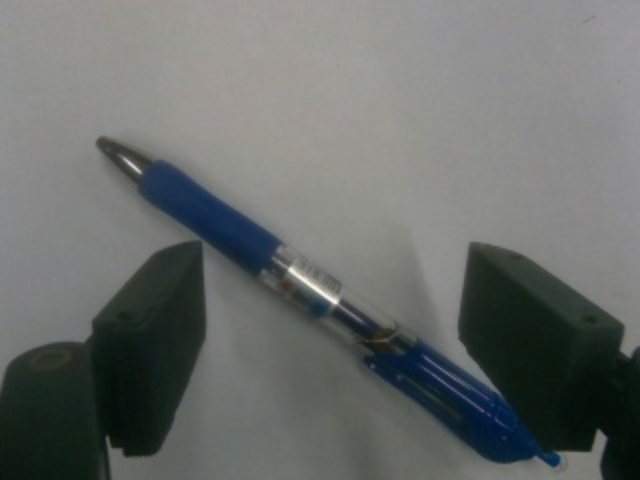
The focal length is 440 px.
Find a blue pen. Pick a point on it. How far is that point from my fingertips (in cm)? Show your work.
Where the fingertips would meet: pixel (327, 265), depth: about 11.2 cm
Blue pen: pixel (469, 407), depth: about 11.2 cm
Ahead = object depth - fingertip depth = 11.2 - 11.2 = 0.0 cm
Right of the fingertips: about 3.7 cm
Down from the fingertips: about 3.7 cm
Distance = sqrt(ahead^2 + right^2 + down^2) = sqrt(0.0^2 + 3.7^2 + 3.7^2) = 5.2 cm
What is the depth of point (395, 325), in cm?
11.5
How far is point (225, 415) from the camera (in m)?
0.118
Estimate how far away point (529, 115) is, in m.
0.128
